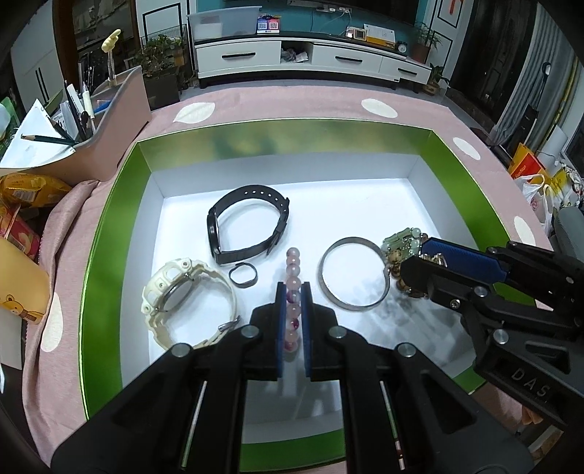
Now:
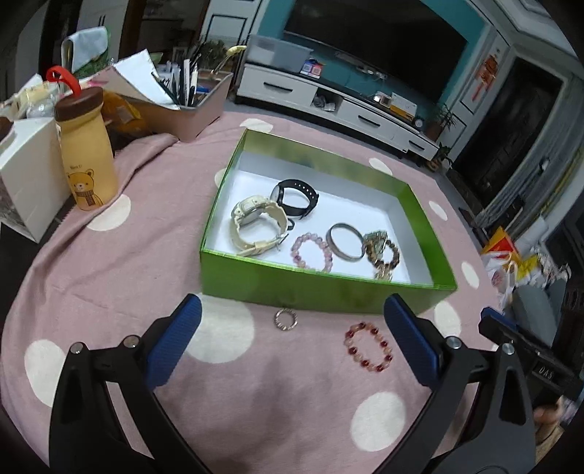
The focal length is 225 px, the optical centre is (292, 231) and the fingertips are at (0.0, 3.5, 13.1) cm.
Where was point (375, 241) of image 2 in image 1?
[404, 250]
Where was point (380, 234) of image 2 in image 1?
[409, 233]
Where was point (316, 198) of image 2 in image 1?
[286, 206]
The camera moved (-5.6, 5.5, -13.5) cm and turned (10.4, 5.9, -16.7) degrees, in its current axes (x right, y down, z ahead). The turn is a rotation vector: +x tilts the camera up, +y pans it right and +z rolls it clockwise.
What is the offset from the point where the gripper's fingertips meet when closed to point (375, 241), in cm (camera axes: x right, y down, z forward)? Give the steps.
Same point in image 1: (404, 250)
Lens distortion: small
Without the rotation = (404, 250) rotated by (-10.4, -5.9, 16.7) degrees = (365, 319)
Parallax in y = 319 - 241 = 78 px
Pixels from centre = 319 - 231 = 88 px
Depth = (focal length × move down - pixels from centre × move ahead) / parallax = (225 × 5.5 - 88 × (-13.5)) / 78 = (1237.5 - (-1188)) / 78 = 2425.5 / 78 = 31.1 cm
Right of the camera ≈ 12.1 cm
Down from the camera ≈ 1.6 cm
From the fingertips = (right, down, depth) - fingertips = (12.1, 1.6, 31.1) - (0.0, 3.5, 13.1) = (12.1, -1.9, 18.0) cm
Between the fingers? no
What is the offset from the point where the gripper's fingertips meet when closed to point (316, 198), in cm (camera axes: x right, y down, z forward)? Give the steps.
Same point in image 1: (286, 206)
Lens distortion: small
Without the rotation = (286, 206) rotated by (-10.4, -5.9, 16.7) degrees = (265, 242)
Parallax in x = 265 - 316 = -51 px
Pixels from centre = 265 - 292 = -27 px
Depth = (focal length × move right - pixels from centre × move ahead) / parallax = (225 × (-5.6) - (-27) × (-13.5)) / (-51) = (-1260 - 364.5) / (-51) = -1624.5 / (-51) = 31.9 cm
Right of the camera = (x - centre x) × depth / focal length = (316 - 292) × 31.9 / 225 = 3.4 cm
Down from the camera = (y - centre y) × depth / focal length = (198 - 231) × 31.9 / 225 = -4.7 cm
From the fingertips = (right, down, depth) - fingertips = (3.4, -4.7, 31.9) - (0.0, 3.5, 13.1) = (3.4, -8.2, 18.8) cm
Between the fingers? no
